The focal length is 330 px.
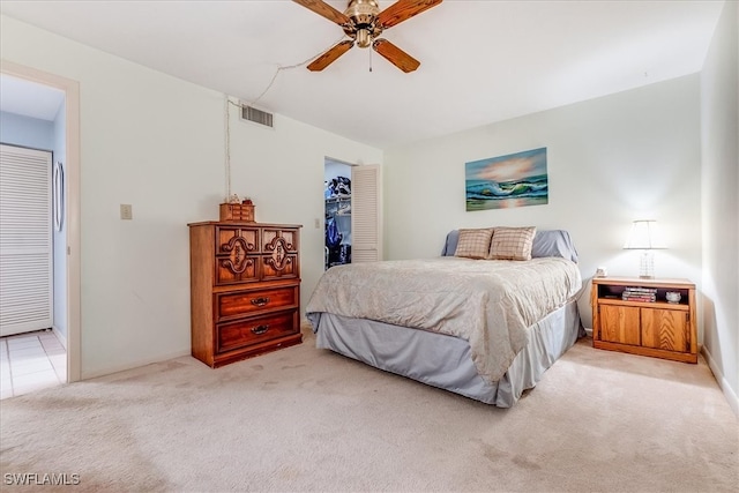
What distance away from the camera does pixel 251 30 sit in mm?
2250

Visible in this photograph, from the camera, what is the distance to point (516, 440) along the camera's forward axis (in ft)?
5.22

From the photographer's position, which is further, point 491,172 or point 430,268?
point 491,172

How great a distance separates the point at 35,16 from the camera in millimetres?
2113

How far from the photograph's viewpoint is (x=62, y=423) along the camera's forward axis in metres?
1.80

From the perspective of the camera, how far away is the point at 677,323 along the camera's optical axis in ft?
8.61

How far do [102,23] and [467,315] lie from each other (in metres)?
2.99

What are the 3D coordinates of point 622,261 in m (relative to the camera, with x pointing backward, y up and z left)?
(-3.22, -0.15, -2.47)

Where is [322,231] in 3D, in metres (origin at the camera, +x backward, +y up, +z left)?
(-4.21, 0.19, 0.59)

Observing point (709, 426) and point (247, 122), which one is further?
point (247, 122)

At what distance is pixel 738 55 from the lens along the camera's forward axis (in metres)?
1.79

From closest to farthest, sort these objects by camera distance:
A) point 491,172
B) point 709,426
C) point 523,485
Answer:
point 523,485 < point 709,426 < point 491,172

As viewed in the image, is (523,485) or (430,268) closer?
(523,485)

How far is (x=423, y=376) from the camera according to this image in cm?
219

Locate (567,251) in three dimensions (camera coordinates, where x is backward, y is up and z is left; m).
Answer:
(-3.35, -0.05, -2.01)

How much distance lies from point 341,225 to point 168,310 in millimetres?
3194

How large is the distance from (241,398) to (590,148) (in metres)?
3.86

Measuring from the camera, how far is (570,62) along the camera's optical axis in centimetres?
268

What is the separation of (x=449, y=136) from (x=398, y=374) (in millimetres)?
3251

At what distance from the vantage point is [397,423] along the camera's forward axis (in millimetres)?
1767

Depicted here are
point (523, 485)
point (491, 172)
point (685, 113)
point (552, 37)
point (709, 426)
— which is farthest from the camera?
point (491, 172)

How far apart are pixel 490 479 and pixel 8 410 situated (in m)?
2.67

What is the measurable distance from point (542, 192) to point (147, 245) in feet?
12.8
